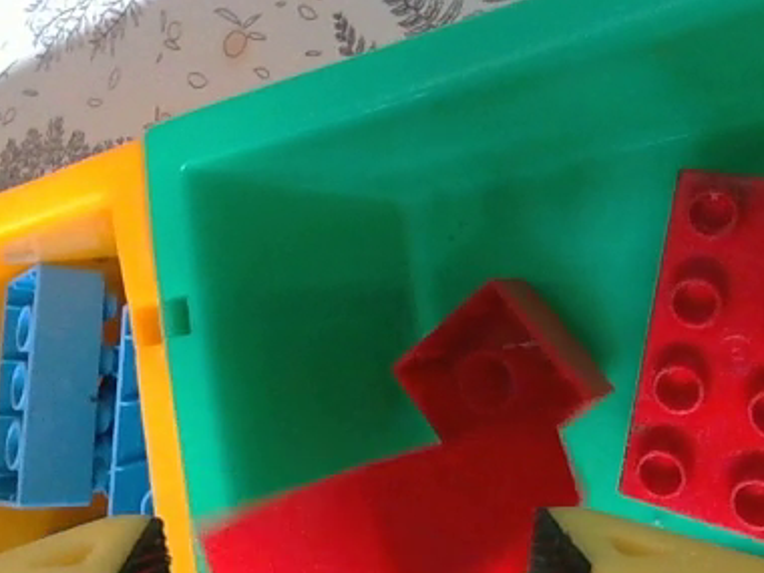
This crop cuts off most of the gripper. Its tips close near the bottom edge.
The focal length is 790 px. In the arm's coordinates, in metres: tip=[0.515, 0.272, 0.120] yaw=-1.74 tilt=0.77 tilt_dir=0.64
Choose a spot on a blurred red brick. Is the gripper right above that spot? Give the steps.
Blurred red brick: at (395, 551)
Spot straight below the gripper: (390, 528)
Gap right in the image ≈ 0.001 m
Gap up in the image ≈ -0.002 m
Image right, in the arm's axes = (cos(yaw), sin(yaw)) = (cos(-1.74), sin(-1.74)) = (-0.168, -0.986)
Image up, in the arm's axes = (-sin(yaw), cos(yaw)) = (0.986, -0.168)
Move = gap right * image right + gap up * image up = 0.001 * (-0.168, -0.986) + (-0.002) * (0.986, -0.168) = (-0.002, -0.001) m
Goal = tip + move = (0.515, 0.272) + (-0.002, -0.001) = (0.513, 0.271) m
Length of the move = sqrt((-0.002)^2 + (-0.001)^2) = 0.002 m
Lined up (within 0.02 m)? 0.002 < 0.02, so yes
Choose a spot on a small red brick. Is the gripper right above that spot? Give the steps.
Small red brick: at (505, 370)
Spot straight below the gripper: (390, 528)
Gap right in the image ≈ -0.012 m, ignoring height (the point only appears right of the landing spot because of the viewpoint)
Gap up in the image ≈ 0.015 m
Image right, in the arm's axes = (cos(yaw), sin(yaw)) = (cos(-1.74), sin(-1.74)) = (-0.168, -0.986)
Image up, in the arm's axes = (-sin(yaw), cos(yaw)) = (0.986, -0.168)
Move = gap right * image right + gap up * image up = -0.012 * (-0.168, -0.986) + 0.015 * (0.986, -0.168) = (0.017, 0.009) m
Goal = tip + move = (0.515, 0.272) + (0.017, 0.009) = (0.532, 0.281) m
Length of the move = sqrt(0.017^2 + 0.009^2) = 0.019 m
Lined up (within 0.02 m)? 0.019 < 0.02, so yes
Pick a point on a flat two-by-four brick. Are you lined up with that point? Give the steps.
Flat two-by-four brick: at (746, 350)
Spot straight below the gripper: (390, 528)
Gap right in the image ≈ 0.033 m
Gap up in the image ≈ 0.020 m
Image right, in the arm's axes = (cos(yaw), sin(yaw)) = (cos(-1.74), sin(-1.74)) = (-0.168, -0.986)
Image up, in the arm's axes = (-sin(yaw), cos(yaw)) = (0.986, -0.168)
Move = gap right * image right + gap up * image up = 0.033 * (-0.168, -0.986) + 0.020 * (0.986, -0.168) = (0.014, -0.036) m
Goal = tip + move = (0.515, 0.272) + (0.014, -0.036) = (0.529, 0.236) m
Length of the move = sqrt(0.014^2 + (-0.036)^2) = 0.039 m
Lined up (within 0.02 m)? 0.039 >= 0.02, so no
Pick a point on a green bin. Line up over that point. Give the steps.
Green bin: at (294, 250)
Spot straight below the gripper: (390, 528)
Gap right in the image ≈ -0.041 m
Gap up in the image ≈ 0.040 m
Image right, in the arm's axes = (cos(yaw), sin(yaw)) = (cos(-1.74), sin(-1.74)) = (-0.168, -0.986)
Image up, in the arm's axes = (-sin(yaw), cos(yaw)) = (0.986, -0.168)
Move = gap right * image right + gap up * image up = -0.041 * (-0.168, -0.986) + 0.040 * (0.986, -0.168) = (0.046, 0.034) m
Goal = tip + move = (0.515, 0.272) + (0.046, 0.034) = (0.561, 0.306) m
Length of the move = sqrt(0.046^2 + 0.034^2) = 0.057 m
Already lined up (within 0.02 m)? 0.057 >= 0.02, so no
